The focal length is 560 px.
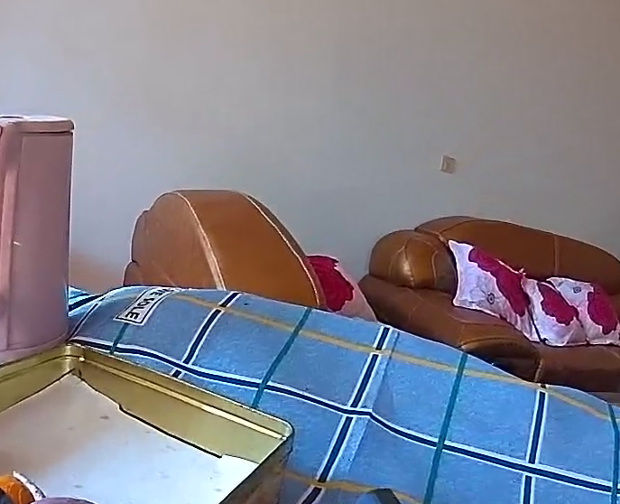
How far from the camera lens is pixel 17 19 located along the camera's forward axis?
212.6 cm

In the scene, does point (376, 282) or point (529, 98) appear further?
point (529, 98)

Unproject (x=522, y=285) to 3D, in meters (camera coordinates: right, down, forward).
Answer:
(1.045, 0.126, 2.567)

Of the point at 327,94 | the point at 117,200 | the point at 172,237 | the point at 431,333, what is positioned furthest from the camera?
the point at 327,94

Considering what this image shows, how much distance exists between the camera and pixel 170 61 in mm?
2418

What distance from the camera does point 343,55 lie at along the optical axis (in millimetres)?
2698

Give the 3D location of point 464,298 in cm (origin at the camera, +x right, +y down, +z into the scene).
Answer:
(70.7, 18.8, 245.8)

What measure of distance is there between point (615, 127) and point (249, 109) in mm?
2581

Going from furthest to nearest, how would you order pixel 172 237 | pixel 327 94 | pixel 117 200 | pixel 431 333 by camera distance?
pixel 327 94 → pixel 117 200 → pixel 431 333 → pixel 172 237

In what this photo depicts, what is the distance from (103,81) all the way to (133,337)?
85.13 inches

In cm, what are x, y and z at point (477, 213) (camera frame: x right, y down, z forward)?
(97.7, -24.3, 311.9)

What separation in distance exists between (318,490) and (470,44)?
10.053ft

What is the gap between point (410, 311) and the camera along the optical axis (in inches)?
94.78

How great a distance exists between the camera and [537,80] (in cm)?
313.1

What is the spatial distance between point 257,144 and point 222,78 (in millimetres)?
363

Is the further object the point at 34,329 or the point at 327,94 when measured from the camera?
the point at 327,94

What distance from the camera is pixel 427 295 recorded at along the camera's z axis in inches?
98.84

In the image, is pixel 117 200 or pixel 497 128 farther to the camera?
pixel 497 128

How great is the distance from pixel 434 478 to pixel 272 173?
2.387 m

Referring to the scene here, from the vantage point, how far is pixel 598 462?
15.22 inches

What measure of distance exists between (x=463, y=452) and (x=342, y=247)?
97.68 inches

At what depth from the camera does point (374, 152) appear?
284.4cm

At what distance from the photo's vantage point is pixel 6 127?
15.27 inches
